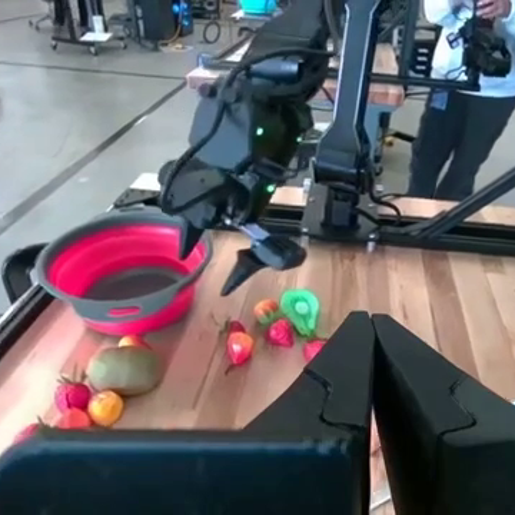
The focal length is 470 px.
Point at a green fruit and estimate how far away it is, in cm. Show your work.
Pixel: (123, 366)
Edges: (124, 346), (124, 395)
Apparent span = 395 − 346 = 49 px
Actual span ≈ 4.8 cm
Depth = focal length × actual span / apparent span = 470 × 4.8 / 49 = 46.0 cm
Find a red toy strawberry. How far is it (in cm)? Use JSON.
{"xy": [282, 328], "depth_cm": 55.2}
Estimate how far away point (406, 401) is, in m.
0.072
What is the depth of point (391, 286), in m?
0.671
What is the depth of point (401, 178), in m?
3.074
